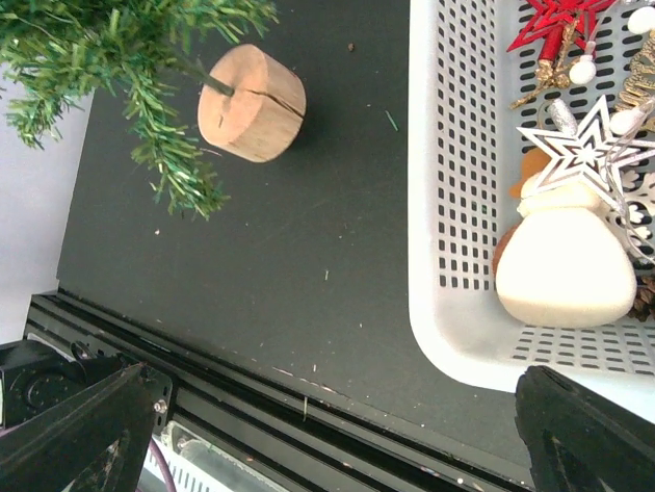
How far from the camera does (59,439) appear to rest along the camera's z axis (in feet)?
0.207

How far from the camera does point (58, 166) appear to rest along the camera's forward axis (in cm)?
68.8

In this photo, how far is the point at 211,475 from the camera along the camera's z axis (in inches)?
16.63

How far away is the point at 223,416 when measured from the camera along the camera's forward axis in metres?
0.430

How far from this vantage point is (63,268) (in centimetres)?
65.4

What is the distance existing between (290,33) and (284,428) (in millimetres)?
414

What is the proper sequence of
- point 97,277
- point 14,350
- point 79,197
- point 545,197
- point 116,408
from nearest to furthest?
point 116,408, point 545,197, point 14,350, point 97,277, point 79,197

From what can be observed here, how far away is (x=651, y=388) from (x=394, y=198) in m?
0.226

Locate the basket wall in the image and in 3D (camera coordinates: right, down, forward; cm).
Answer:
[430, 256], at (5.8, 0.6, 23.0)

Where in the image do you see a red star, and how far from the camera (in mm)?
[560,22], 290 mm

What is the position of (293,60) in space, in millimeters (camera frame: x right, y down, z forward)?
(-37, -201, 440)

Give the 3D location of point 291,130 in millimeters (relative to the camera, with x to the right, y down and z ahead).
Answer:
(-33, -105, 371)

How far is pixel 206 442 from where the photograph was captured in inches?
17.02

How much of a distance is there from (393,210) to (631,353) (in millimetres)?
196

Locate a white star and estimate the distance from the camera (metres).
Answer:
[581, 147], 0.267 metres

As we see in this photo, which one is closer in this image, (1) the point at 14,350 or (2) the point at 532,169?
(2) the point at 532,169

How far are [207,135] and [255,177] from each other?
0.082 metres

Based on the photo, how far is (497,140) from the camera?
299mm

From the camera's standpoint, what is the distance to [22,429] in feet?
0.208
